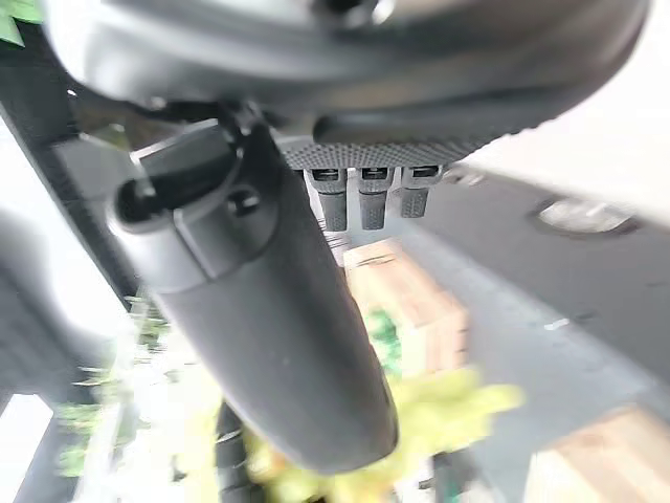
Input: which is nearer, the point at (240, 455) or the point at (421, 306)
Output: The point at (240, 455).
Input: the depth at the point at (205, 52)?
Output: Approximately 4.2 cm.
Input: Can you see whether the point at (337, 159) or the point at (309, 66) is farther from the camera?
Output: The point at (337, 159).
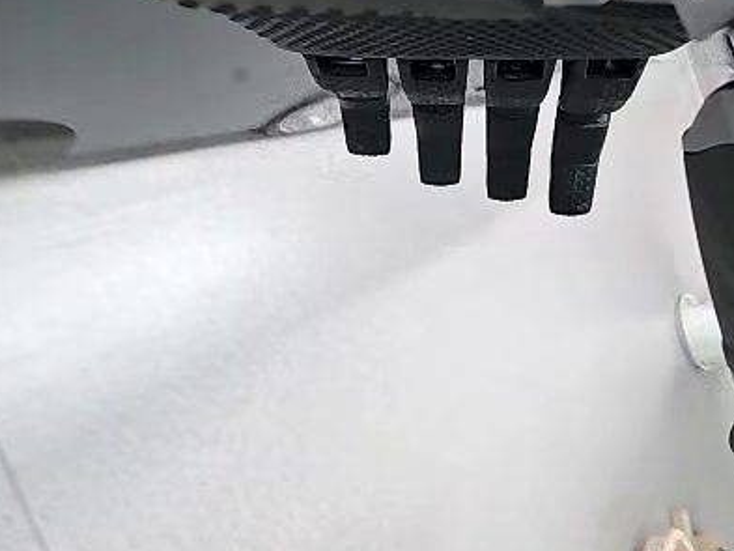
Input: which is nearer, the point at (344, 460) or the point at (236, 484)
Output: The point at (236, 484).
Input: the depth at the point at (10, 467)?
Output: Approximately 51.7 cm.
Input: Can you see whether the point at (725, 86) or the point at (169, 228) is farther from the camera?
Output: The point at (169, 228).
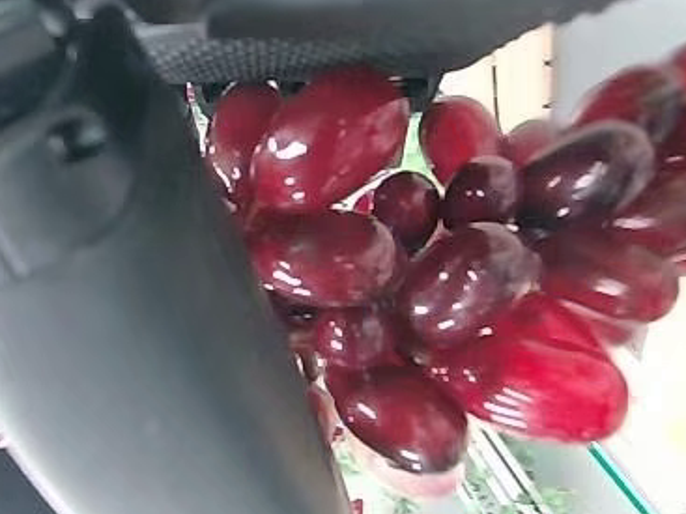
Input: which is nearer, the point at (215, 157) or the point at (71, 434)
Output: The point at (71, 434).
Input: the depth at the point at (150, 133)?
Output: Approximately 5.7 cm.
Input: Can you see whether the point at (45, 374) or the point at (225, 55) is farther from the camera?
Output: The point at (225, 55).
